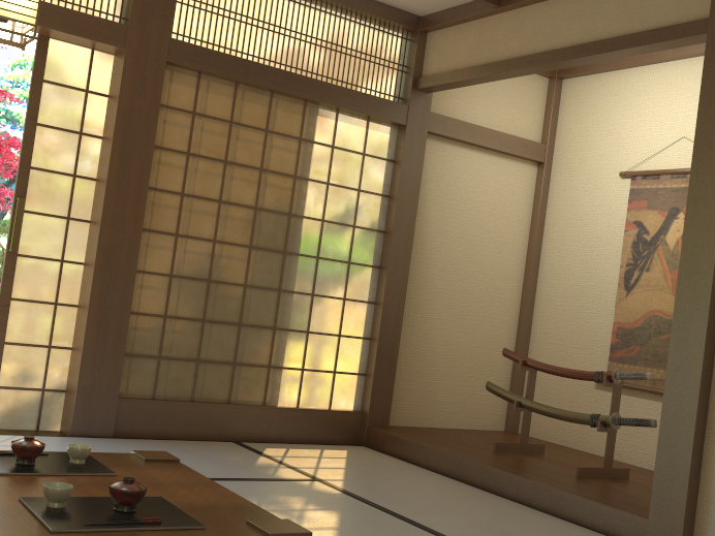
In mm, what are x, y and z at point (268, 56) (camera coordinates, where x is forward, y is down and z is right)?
(5818, -1351, -571)

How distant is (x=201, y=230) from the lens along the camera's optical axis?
18.4 feet

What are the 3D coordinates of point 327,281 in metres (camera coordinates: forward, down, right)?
(6.15, 0.09, -0.21)

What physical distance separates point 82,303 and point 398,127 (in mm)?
2515

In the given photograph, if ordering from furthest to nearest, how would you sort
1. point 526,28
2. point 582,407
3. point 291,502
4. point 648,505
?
point 582,407 > point 526,28 > point 648,505 > point 291,502

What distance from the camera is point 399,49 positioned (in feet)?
21.0

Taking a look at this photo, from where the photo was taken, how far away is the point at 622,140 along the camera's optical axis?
21.7 ft

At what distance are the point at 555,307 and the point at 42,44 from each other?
4.05 m

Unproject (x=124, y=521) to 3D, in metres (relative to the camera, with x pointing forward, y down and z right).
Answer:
(2.26, 0.63, -0.58)

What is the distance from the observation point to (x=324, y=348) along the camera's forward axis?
6.16 meters

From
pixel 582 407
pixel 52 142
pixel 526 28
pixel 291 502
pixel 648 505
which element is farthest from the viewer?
pixel 582 407

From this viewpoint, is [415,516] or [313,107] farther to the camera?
[313,107]

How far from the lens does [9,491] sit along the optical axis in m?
2.43

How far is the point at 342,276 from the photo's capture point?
6218mm

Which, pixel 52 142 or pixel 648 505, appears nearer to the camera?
pixel 648 505

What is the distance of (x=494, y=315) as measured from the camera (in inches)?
275

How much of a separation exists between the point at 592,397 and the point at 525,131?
2.07m

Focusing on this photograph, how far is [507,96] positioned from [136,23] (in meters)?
2.97

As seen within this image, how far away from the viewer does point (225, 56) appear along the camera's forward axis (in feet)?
18.2

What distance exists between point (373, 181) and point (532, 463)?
2142 mm

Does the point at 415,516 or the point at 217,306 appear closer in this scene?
the point at 415,516

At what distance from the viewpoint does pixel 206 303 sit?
18.5ft

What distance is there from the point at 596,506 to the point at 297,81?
10.2 ft
